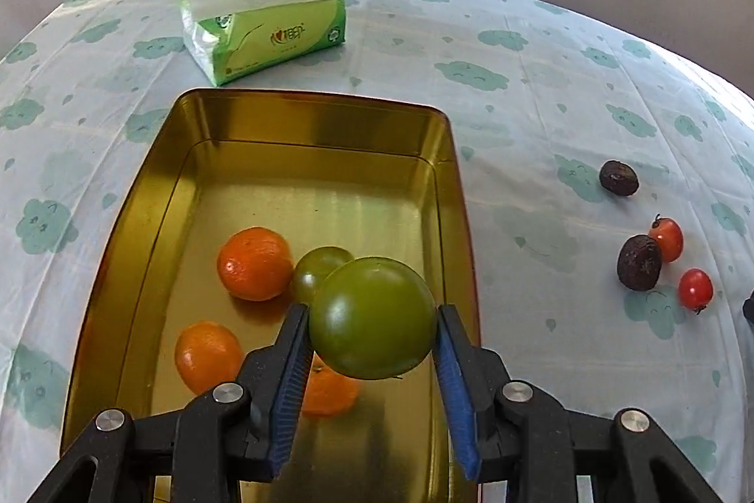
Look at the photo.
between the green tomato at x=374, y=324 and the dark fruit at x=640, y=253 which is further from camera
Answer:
the dark fruit
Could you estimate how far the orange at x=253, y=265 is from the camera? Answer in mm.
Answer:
about 193 mm
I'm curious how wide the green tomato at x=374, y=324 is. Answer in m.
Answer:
about 0.034 m
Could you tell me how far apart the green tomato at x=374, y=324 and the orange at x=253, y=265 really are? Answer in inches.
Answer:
about 4.3 in
